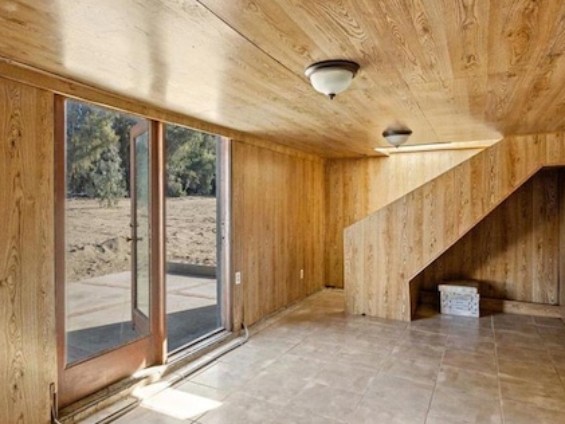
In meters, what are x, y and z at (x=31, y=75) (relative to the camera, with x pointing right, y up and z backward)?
(-1.39, 0.75, -2.06)

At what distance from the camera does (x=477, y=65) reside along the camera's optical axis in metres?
2.13

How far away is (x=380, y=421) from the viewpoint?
2380mm

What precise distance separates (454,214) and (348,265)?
53.2 inches

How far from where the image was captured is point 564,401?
2.66m

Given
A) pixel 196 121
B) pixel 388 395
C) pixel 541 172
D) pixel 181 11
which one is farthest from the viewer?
pixel 541 172

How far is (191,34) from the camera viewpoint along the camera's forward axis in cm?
168

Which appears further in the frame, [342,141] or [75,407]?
[342,141]

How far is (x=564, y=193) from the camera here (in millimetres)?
4305

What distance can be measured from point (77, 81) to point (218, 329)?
2627mm

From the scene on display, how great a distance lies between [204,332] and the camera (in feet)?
13.2

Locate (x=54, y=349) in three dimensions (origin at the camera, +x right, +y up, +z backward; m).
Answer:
(-1.36, -0.82, -2.22)

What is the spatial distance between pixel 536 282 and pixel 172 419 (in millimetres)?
4558

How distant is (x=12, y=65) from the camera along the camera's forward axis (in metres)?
1.96

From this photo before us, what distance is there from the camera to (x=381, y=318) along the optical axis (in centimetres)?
453

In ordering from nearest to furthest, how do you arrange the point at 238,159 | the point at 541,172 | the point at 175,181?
1. the point at 238,159
2. the point at 541,172
3. the point at 175,181

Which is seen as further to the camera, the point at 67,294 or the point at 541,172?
the point at 541,172

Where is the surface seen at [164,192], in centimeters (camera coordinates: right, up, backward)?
(-96, 16, -307)

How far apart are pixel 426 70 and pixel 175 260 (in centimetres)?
724

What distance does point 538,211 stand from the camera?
4821mm

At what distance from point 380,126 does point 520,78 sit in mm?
1504

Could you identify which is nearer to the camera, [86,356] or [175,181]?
[86,356]

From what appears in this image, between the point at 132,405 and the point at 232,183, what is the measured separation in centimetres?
216
